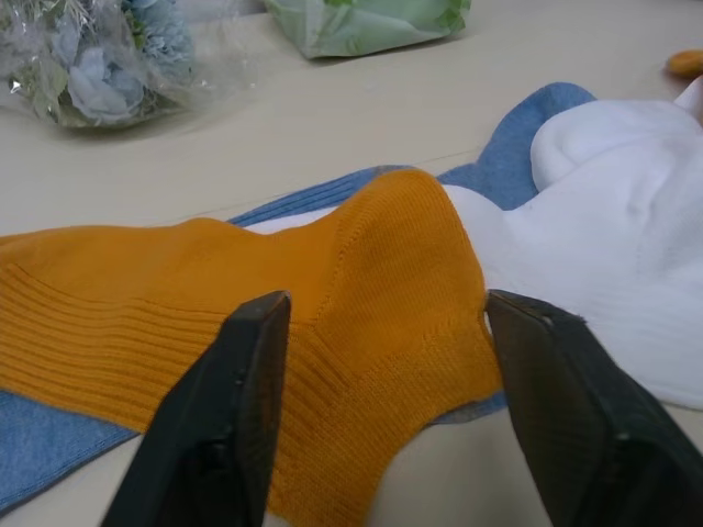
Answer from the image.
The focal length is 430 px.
Who is nearer to the camera, the point at <364, 55> or the mustard sock @ <338, 307>? Reply in plain English. Between the point at <364, 55> and the mustard sock @ <338, 307>, the one that comes first in depth is the mustard sock @ <338, 307>.
Give me the difference in range between the point at <213, 137> and the point at <515, 323>, the first being farther. I need it in cm. Reply in plain English. The depth of the point at <213, 137> exceeds that of the point at <515, 323> by 18.3 centimeters.
Need depth of the point at <36, 459> from the camera. I need it in cm. Reply in plain English. From where the picture was taken, the point at <36, 459> is about 11.6 centimeters away.
